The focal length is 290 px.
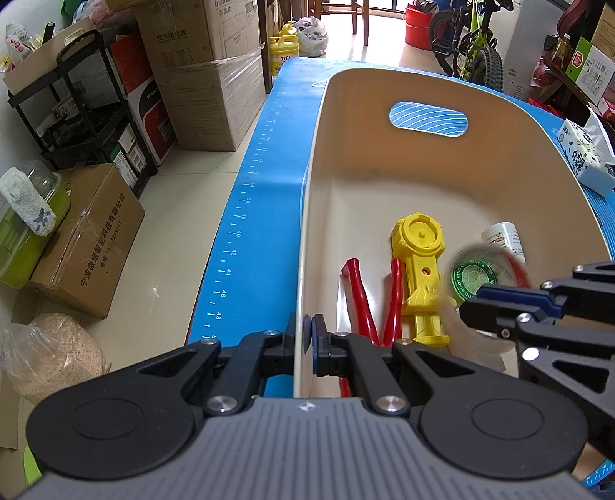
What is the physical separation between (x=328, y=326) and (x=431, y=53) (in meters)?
2.19

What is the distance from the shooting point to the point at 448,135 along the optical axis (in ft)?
0.79

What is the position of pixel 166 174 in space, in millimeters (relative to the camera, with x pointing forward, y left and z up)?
(932, 521, 284)

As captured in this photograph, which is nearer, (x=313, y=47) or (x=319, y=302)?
(x=319, y=302)

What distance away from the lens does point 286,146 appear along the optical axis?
1.045 ft

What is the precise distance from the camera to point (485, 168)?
24.9 cm

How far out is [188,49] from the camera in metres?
0.62

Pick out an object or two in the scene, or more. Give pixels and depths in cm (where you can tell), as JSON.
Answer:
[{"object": "tissue pack", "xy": [584, 154]}, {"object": "bicycle", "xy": [473, 46]}, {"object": "white bottle", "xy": [504, 239], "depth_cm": 20.8}, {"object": "tape roll", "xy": [511, 265], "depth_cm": 19.1}, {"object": "green tin", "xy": [471, 279], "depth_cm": 20.6}, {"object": "beige bin", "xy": [423, 89], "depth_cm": 20.8}]

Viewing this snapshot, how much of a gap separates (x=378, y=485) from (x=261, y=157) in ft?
1.04

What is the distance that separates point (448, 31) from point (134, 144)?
1.70 metres

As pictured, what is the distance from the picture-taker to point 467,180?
0.879 feet

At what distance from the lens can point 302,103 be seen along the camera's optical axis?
36.7 cm

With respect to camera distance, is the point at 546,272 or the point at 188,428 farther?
the point at 546,272

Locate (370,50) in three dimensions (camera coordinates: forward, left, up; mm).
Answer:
(1529, -411, 1334)

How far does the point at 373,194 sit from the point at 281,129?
151mm

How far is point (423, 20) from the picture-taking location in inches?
54.41

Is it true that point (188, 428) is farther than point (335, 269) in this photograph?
No

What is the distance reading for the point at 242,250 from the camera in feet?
0.82
